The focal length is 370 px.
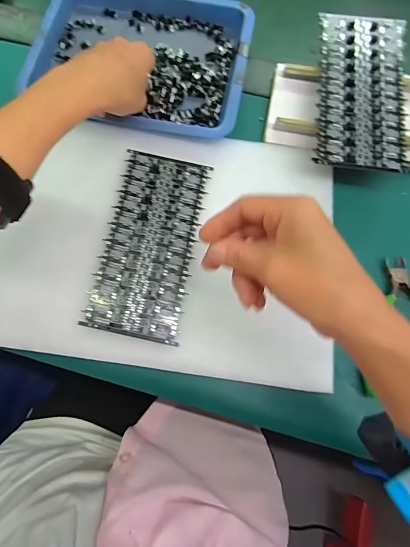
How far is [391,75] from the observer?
1.124 ft

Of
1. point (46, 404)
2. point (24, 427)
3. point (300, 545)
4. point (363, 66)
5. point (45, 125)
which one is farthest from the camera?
point (300, 545)

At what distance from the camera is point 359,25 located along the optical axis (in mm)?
350

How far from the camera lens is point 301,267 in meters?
0.20

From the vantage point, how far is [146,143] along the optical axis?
339 mm

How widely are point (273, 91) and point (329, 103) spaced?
66 mm

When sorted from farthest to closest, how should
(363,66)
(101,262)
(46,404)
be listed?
(46,404)
(363,66)
(101,262)

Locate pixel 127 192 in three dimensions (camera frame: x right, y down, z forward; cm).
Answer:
(-7.1, -7.5, 32.4)

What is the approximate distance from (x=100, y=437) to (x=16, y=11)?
505 mm

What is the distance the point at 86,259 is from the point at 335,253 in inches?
8.08

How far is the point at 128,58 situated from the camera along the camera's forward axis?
10.42 inches

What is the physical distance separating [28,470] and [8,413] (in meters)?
0.20

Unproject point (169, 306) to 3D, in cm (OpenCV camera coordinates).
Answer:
(-3.0, 2.6, 31.1)

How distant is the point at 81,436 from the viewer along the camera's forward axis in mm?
441

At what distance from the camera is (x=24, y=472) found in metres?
0.39

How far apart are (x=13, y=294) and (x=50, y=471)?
201mm

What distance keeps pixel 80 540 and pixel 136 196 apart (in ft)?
0.96

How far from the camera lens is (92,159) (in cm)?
32.6

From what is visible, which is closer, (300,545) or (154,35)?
(154,35)

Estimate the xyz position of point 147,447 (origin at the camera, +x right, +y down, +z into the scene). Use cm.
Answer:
(-6.0, 17.3, 38.8)

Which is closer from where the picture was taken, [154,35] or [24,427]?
[154,35]

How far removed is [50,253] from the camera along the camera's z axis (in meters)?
0.31
